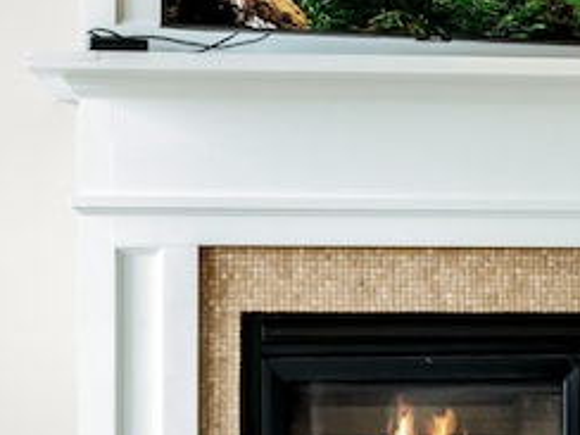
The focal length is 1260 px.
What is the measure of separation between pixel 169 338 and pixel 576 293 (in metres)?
0.92

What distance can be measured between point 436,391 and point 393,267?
313 millimetres

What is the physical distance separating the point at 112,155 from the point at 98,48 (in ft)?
0.76

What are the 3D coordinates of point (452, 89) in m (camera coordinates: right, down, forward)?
(0.36, -0.28, 2.76)

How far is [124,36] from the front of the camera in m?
2.83

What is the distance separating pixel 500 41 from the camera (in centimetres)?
284

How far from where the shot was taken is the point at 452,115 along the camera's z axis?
110 inches

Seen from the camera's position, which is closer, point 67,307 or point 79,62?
point 79,62

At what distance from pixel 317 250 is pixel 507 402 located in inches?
22.4

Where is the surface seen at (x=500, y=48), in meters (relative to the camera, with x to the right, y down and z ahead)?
(0.49, -0.39, 2.93)

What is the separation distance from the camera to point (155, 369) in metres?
2.79

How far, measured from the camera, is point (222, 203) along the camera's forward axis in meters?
2.77

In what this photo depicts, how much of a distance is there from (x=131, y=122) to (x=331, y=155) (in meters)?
0.44

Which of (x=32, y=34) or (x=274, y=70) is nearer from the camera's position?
(x=274, y=70)

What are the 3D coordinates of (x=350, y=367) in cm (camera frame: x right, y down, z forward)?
(14, 34, 282)

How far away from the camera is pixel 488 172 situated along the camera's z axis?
9.14 ft

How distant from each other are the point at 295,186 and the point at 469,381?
59 cm

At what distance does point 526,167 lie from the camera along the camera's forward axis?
9.14 feet

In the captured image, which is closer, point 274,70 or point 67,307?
point 274,70

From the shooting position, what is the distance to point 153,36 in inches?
113

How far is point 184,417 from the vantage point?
2.76 m
